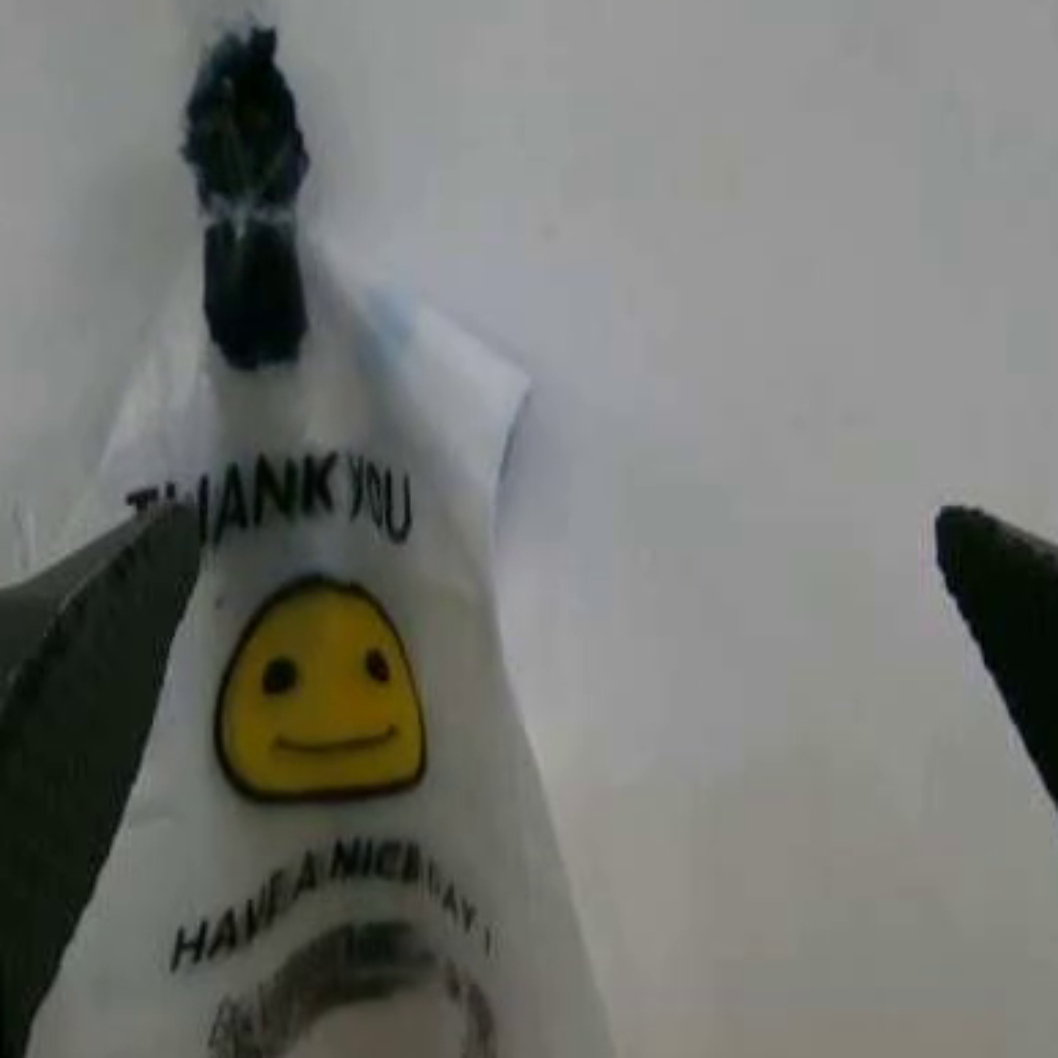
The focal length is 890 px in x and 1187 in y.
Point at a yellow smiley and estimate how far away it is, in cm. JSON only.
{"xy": [321, 723], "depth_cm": 43.0}
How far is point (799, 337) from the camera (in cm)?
37.5
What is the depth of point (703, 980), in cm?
43.5
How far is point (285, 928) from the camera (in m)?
0.438
